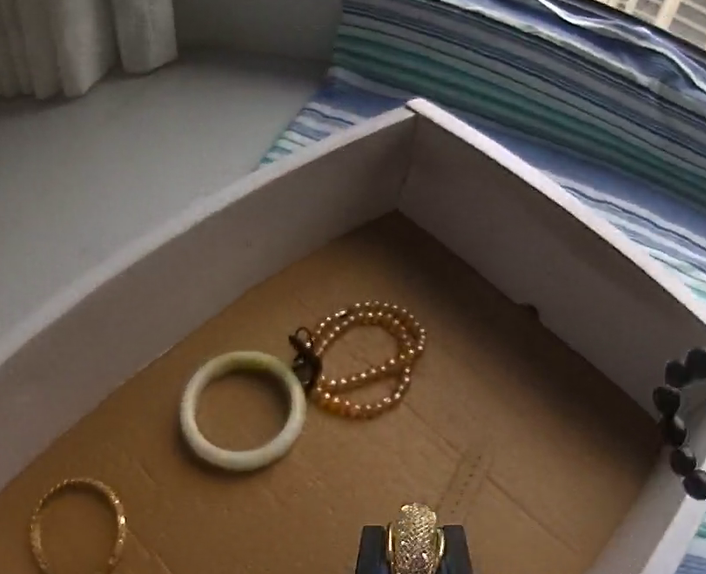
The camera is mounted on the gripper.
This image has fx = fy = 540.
<question>whether the point at x=574, y=472 is farther from the viewer than the point at x=548, y=143
Write 1 for yes and 0 for no.</question>
<answer>0</answer>
<question>From the point at x=148, y=180, how far is the point at x=574, y=472? No need to be exact. Tell me briefly.</question>
<answer>42 cm or so.</answer>
<question>Tell me the distance from the viewpoint to the point at x=148, y=180. No need to be exact. Tell me briefly.</question>
<answer>Somewhere near 46 cm.</answer>
<question>Compute the norm of the vector from the point at x=616, y=195 to the point at x=451, y=415. No need to be exact. Answer in a sentence.</question>
<answer>I'd say 33 cm.</answer>
